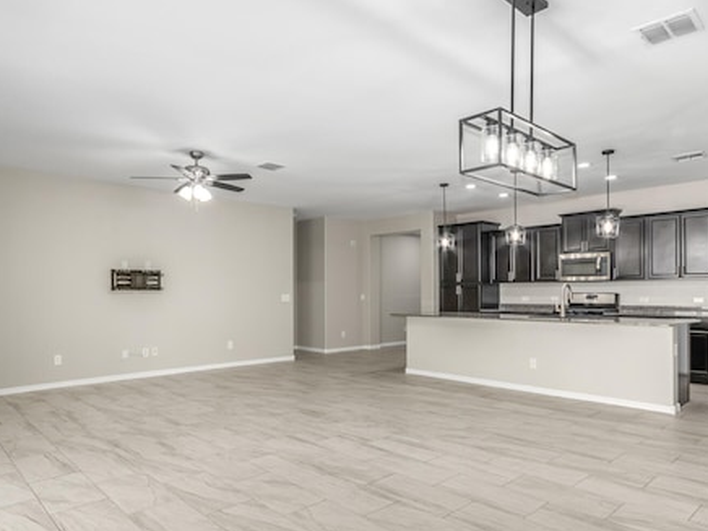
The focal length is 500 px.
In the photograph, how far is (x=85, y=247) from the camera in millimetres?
6769

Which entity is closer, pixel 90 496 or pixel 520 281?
pixel 90 496

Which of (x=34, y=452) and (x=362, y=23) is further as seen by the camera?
(x=34, y=452)

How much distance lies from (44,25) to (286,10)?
1.42 meters

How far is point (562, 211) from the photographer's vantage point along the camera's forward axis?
27.9ft

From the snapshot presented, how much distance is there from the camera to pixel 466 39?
10.2 ft

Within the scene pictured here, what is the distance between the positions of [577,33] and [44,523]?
13.5ft

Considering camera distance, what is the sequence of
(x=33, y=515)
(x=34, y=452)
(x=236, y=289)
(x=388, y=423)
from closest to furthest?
1. (x=33, y=515)
2. (x=34, y=452)
3. (x=388, y=423)
4. (x=236, y=289)

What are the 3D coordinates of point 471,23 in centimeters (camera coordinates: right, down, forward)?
(68, -139, 293)

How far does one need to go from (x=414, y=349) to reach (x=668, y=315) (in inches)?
133

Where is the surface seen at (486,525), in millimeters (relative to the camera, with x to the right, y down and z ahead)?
(710, 1396, 2605)

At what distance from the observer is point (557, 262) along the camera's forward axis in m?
8.26

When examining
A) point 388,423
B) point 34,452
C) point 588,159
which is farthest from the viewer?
point 588,159

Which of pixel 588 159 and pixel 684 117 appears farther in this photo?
pixel 588 159

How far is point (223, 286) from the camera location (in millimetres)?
8234

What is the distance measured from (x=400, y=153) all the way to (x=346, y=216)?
15.5ft

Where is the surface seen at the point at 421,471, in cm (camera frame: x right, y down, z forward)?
(47, 144, 339)

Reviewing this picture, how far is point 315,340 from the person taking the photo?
1024cm

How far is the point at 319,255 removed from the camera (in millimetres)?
10239

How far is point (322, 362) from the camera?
28.6ft

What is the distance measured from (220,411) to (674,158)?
5902 mm

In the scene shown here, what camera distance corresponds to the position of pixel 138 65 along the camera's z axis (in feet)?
11.4

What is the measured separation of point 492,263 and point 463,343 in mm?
2803
